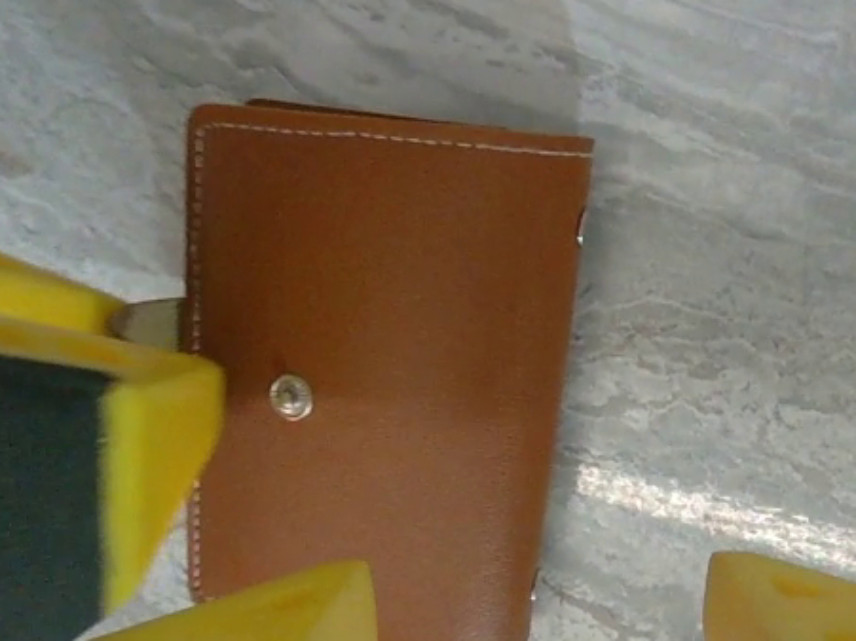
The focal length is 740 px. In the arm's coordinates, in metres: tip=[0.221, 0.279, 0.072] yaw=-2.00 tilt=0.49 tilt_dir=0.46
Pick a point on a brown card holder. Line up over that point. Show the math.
Brown card holder: pixel (384, 262)
Spot straight below the gripper: (648, 451)
Gap right in the picture ≈ -0.042 m
Gap up in the picture ≈ 0.039 m
Picture right, in the arm's axes = (cos(yaw), sin(yaw)) = (cos(-2.00), sin(-2.00)) = (-0.416, -0.909)
Picture up, in the arm's axes = (-sin(yaw), cos(yaw)) = (0.909, -0.416)
Move = gap right * picture right + gap up * picture up = -0.042 * (-0.416, -0.909) + 0.039 * (0.909, -0.416) = (0.053, 0.022) m
Target = tip + move = (0.221, 0.279) + (0.053, 0.022) = (0.274, 0.301) m
Length of the move = sqrt(0.053^2 + 0.022^2) = 0.057 m
Lined up already (within 0.02 m)? 0.057 >= 0.02, so no
